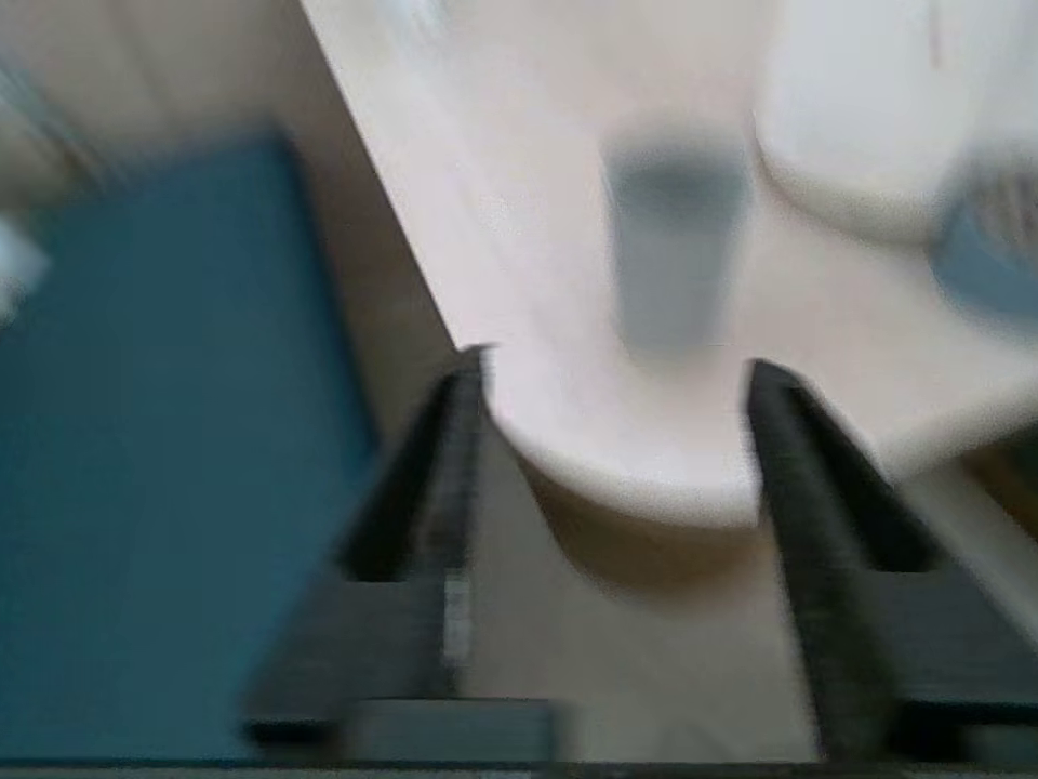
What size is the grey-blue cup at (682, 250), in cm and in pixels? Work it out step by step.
Physical size ≈ 12.0 cm
Edges: (674, 134), (690, 349)
Apparent size = √((690 - 674)² + (349 - 134)²) = 216 px
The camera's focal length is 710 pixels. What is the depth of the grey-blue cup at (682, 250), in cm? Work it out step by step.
Depth = focal length · physical size / apparent size = 710 · 12.0 / 216 = 39.4 cm
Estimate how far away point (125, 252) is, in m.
1.02
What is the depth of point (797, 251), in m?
0.50
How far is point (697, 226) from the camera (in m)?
0.34
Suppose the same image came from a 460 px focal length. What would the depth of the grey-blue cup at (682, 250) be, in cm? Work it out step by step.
Depth = focal length · physical size / apparent size = 460 · 12.0 / 216 = 25.6 cm
